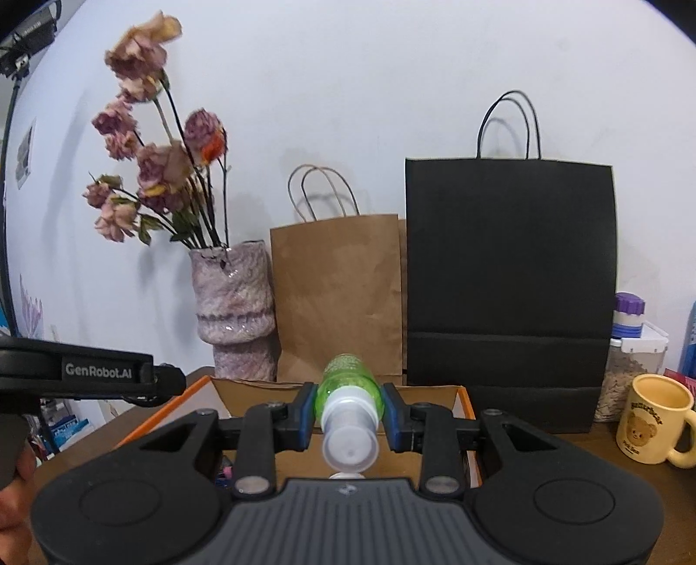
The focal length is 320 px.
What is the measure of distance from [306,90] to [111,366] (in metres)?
0.516

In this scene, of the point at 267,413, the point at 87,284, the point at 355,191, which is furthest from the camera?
the point at 87,284

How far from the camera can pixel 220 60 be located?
473mm

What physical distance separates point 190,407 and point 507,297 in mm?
396

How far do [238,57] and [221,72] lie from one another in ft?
0.155

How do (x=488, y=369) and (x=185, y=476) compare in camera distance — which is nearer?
(x=185, y=476)

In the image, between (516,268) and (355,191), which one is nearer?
(516,268)

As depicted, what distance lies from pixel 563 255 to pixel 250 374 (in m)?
0.469

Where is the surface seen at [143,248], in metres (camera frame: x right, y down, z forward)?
(-0.503, -0.160, 0.663)

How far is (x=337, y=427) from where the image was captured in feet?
0.332

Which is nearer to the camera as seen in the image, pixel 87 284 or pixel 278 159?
pixel 278 159

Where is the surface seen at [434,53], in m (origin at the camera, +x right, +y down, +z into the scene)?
(0.131, -0.402, 0.364)

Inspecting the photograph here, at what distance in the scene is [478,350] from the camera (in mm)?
350

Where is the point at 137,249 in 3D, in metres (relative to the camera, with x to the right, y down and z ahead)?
(-0.528, -0.163, 0.671)

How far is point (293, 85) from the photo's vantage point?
44.8cm

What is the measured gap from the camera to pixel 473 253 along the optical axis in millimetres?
332

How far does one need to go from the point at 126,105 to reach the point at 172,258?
391mm

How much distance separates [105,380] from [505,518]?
15.9 centimetres

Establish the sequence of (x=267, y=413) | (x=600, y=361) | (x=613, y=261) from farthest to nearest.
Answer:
(x=600, y=361)
(x=613, y=261)
(x=267, y=413)

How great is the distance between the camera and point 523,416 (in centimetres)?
34.2

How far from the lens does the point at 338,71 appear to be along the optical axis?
0.419 m

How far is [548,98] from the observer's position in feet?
1.077

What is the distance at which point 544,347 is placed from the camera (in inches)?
12.61
